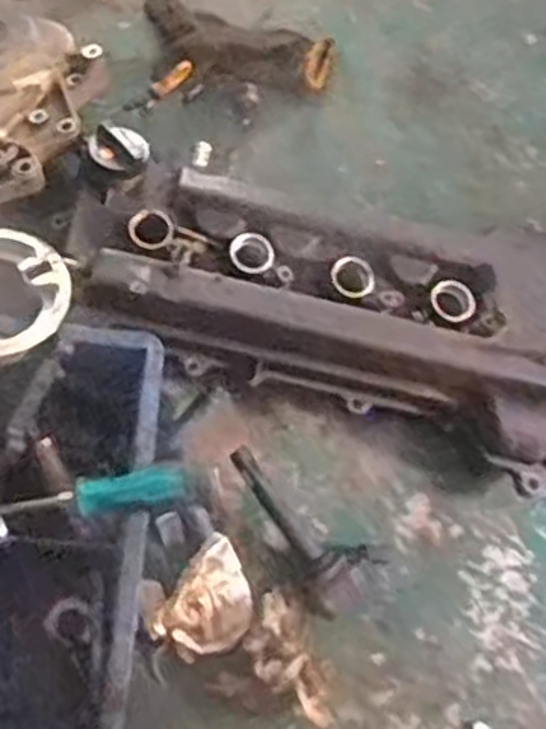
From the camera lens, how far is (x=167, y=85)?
86.5 centimetres

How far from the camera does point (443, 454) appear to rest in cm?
84.4

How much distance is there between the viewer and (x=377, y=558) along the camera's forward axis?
824mm

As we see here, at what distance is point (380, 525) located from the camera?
0.834 m

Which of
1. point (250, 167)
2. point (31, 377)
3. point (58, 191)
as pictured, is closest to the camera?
point (31, 377)

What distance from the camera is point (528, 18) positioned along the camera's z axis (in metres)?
1.012

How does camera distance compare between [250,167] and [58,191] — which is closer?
[58,191]

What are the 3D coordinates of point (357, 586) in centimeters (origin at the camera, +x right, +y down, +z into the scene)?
(6.4, 17.1, 80.3)

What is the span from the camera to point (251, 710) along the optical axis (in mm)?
772

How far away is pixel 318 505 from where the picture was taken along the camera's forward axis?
0.824 metres

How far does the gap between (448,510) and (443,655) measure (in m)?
0.112

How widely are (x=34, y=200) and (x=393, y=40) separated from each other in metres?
0.429

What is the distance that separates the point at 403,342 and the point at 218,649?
0.280 metres

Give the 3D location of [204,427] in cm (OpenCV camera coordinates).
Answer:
(-5.9, 5.0, 81.0)

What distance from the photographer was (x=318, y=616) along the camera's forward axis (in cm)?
78.0

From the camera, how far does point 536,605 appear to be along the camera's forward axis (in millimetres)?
841

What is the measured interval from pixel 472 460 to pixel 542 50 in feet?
1.508

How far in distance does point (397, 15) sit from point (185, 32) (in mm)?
228

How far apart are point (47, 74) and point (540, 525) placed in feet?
1.879

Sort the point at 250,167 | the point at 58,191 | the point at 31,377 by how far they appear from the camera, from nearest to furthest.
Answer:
the point at 31,377 < the point at 58,191 < the point at 250,167

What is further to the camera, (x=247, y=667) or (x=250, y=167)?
(x=250, y=167)

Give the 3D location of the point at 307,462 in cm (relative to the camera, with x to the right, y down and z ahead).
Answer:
(2.7, 7.9, 83.9)
